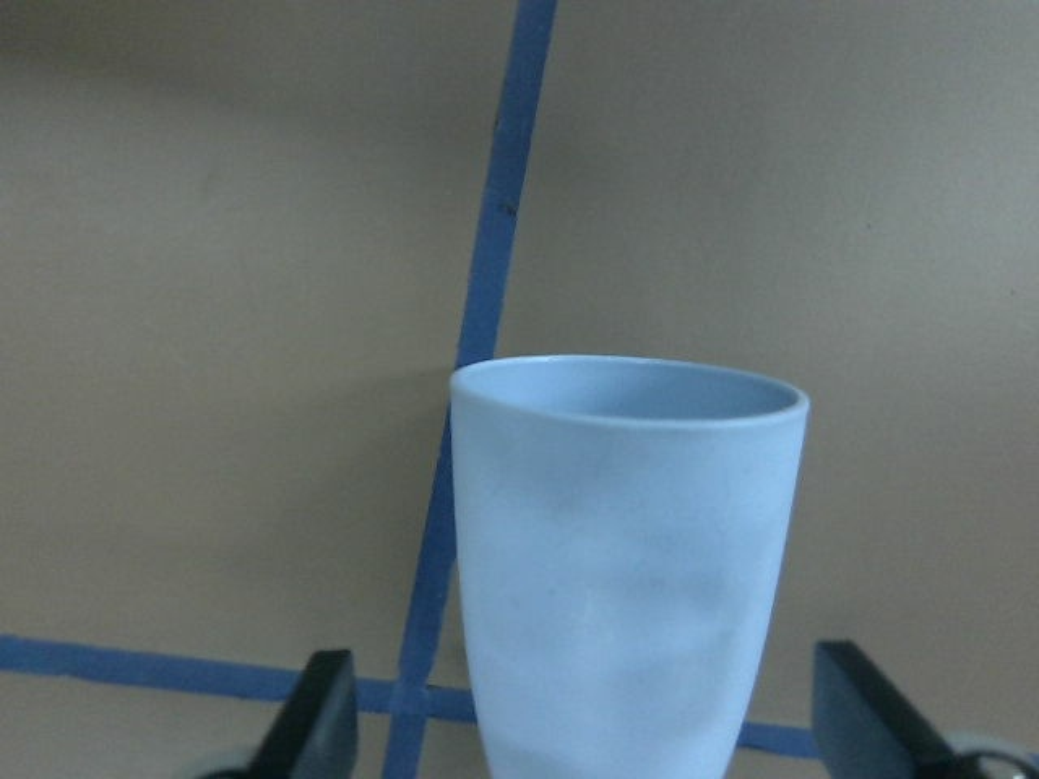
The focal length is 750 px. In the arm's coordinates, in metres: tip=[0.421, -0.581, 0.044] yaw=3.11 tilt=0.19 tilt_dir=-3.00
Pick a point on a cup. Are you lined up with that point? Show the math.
Cup: pixel (625, 482)
Going straight down, the gripper lands at: (579, 663)
Gap right in the image ≈ 0.008 m
Gap up in the image ≈ 0.040 m
Image right, in the arm's axes = (cos(yaw), sin(yaw)) = (cos(3.11), sin(3.11)) = (-1.000, 0.032)
Image up, in the arm's axes = (-sin(yaw), cos(yaw)) = (-0.032, -1.000)
Move = gap right · image right + gap up · image up = 0.008 · (-1.000, 0.032) + 0.040 · (-0.032, -1.000) = (-0.009, -0.040) m
New position = tip + move = (0.421, -0.581) + (-0.009, -0.040) = (0.412, -0.621) m
Distance to move = √((-0.009)² + (-0.040)²) = 0.041 m
Lined up (within 0.02 m)? 0.041 ≥ 0.02, so no
